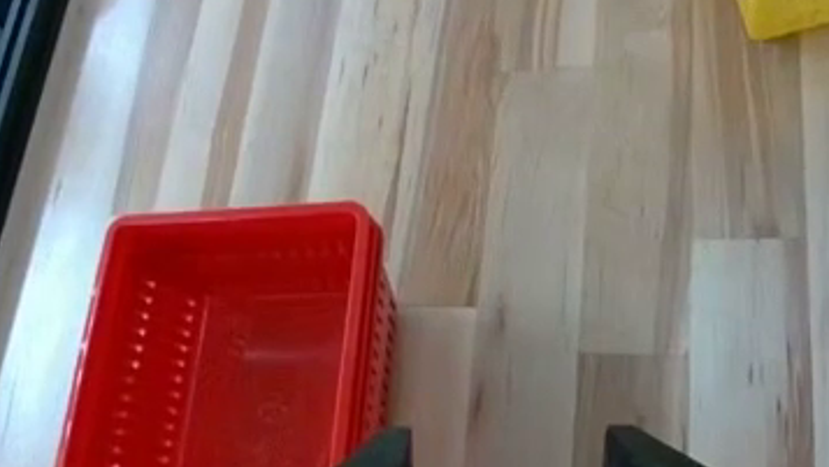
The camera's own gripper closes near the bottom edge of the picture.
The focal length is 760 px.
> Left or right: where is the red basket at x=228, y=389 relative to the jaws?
left
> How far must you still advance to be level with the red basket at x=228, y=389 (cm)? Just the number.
20.9
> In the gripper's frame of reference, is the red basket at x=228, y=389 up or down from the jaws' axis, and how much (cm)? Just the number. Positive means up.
-8.1
